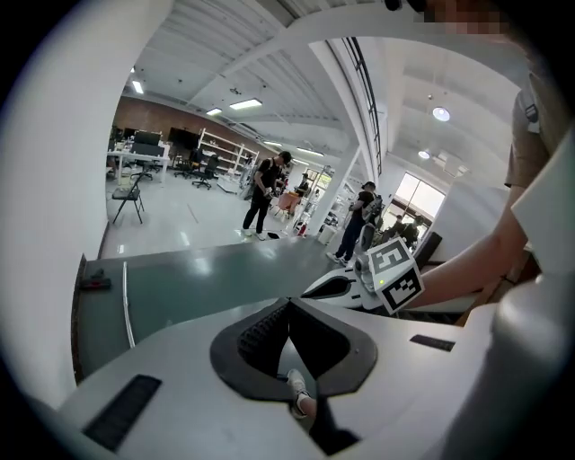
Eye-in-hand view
Prompt: Judging by depth only, is the point at <269, 288> nearer to the viewer than the point at <221, 229>? (yes/no)
Response: Yes.

Prompt: Judging by depth only, is the point at <298, 109> nearer to the viewer than the point at <188, 260>? (yes/no)
Response: No.

Prompt: Judging by depth only, is the point at <383, 305> nearer to the viewer than the point at <251, 259>? (yes/no)
Response: Yes.

Prompt: What is the distance between the camera and the point at <276, 263>? Give it in metres. Just the number.
Response: 1.70

